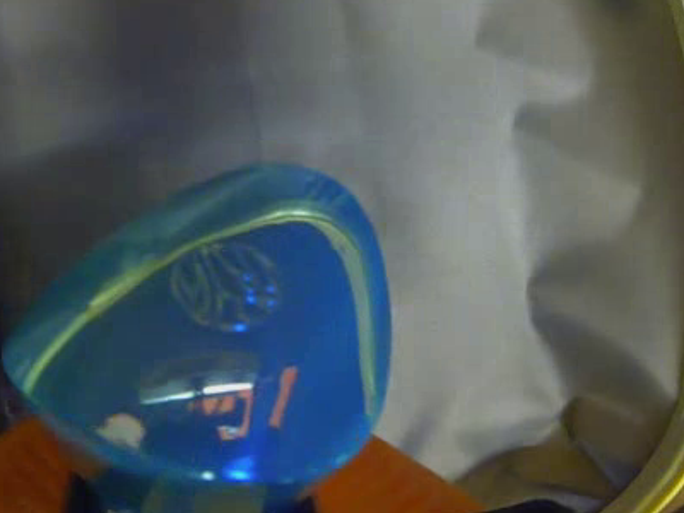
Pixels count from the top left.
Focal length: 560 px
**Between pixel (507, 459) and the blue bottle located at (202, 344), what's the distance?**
Around 15.0 cm.

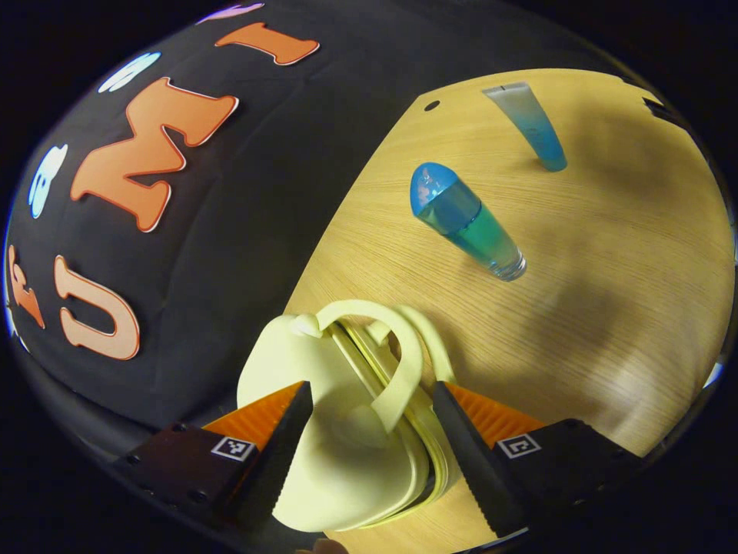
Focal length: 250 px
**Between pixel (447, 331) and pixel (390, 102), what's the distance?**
Around 72.8 cm.

